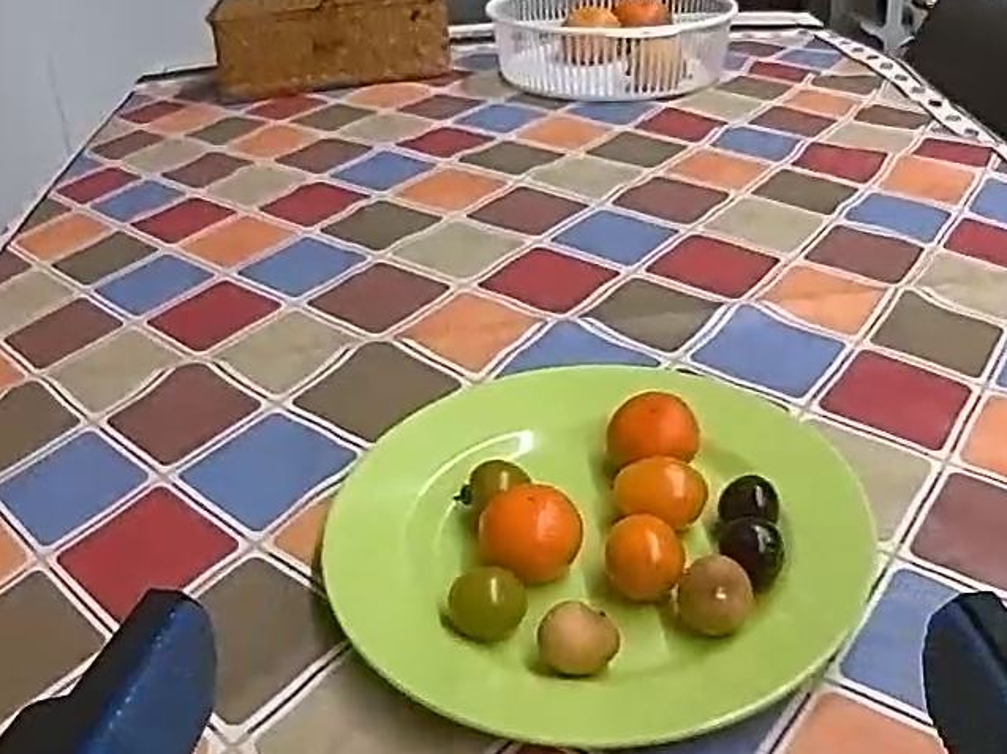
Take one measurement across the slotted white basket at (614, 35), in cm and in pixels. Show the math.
True size ≈ 23.4 cm
Edges: (494, 39), (729, 39)
Size in pixels = 729 − 494 = 235 px
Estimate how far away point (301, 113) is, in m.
0.929
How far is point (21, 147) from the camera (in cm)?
167.4
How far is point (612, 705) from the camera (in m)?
0.309
